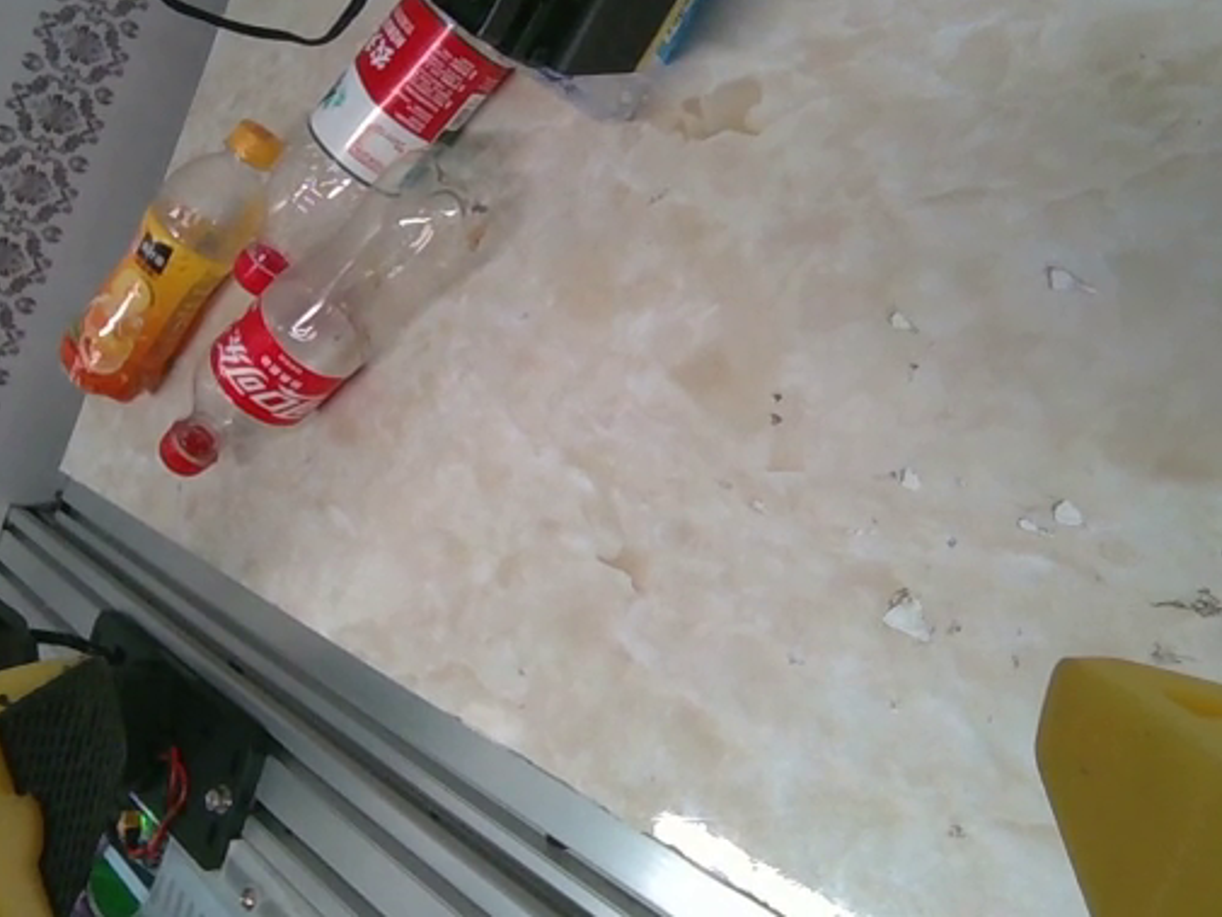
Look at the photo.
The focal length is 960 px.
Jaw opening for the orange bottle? 0.057 metres.
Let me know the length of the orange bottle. 0.205 metres.
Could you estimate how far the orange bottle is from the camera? 0.589 metres.
